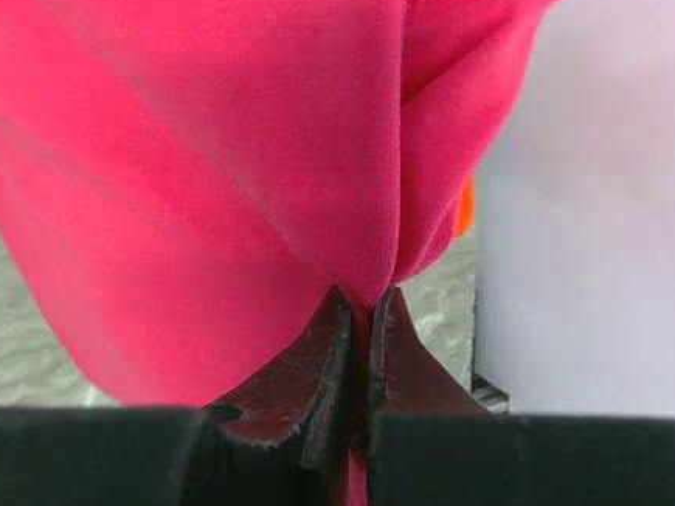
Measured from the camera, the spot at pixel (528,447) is 32 millimetres away.
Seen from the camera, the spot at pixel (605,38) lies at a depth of 349 millimetres.
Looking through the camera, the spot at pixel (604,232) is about 382 millimetres away.
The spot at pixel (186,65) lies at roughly 155 millimetres from the camera.
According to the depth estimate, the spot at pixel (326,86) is 144 millimetres from the camera.
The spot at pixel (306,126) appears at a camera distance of 148 millimetres.
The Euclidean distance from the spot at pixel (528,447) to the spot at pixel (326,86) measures 123 millimetres.
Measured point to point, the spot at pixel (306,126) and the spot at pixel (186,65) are 35 millimetres apart.
